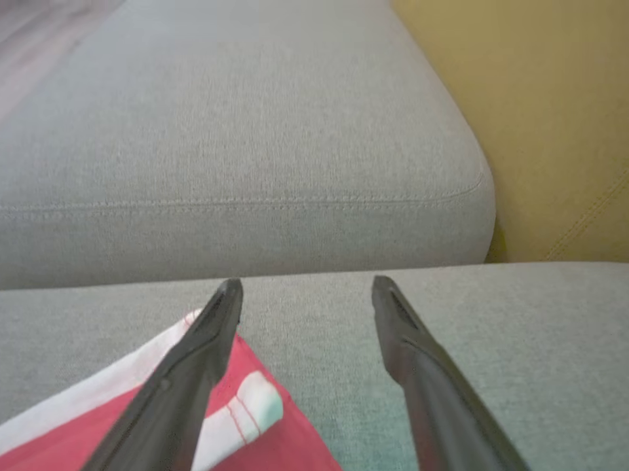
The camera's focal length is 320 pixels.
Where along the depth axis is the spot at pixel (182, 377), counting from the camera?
Depth: 6.6 cm.
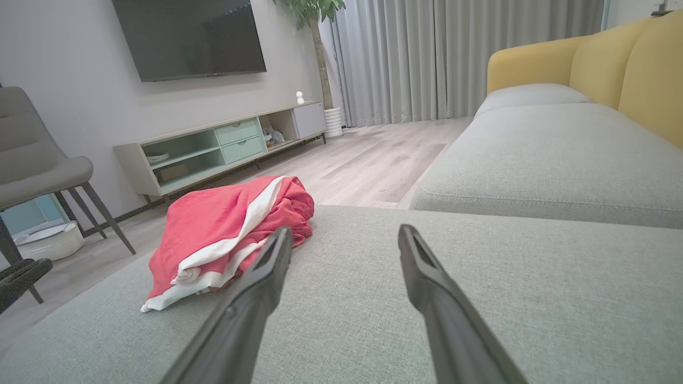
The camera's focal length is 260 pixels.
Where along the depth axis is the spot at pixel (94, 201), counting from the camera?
Depth: 117.8 cm.
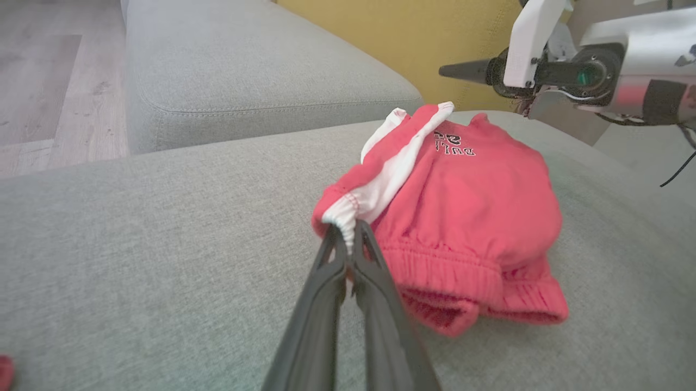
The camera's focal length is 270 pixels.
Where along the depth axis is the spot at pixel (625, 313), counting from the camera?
Depth: 16.9 cm.
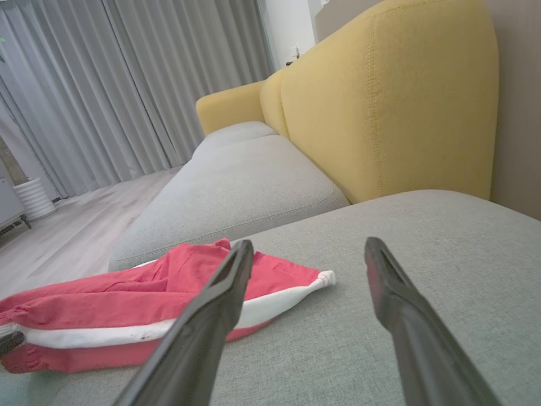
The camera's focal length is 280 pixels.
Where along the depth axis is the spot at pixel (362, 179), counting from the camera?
Depth: 61.1 cm.
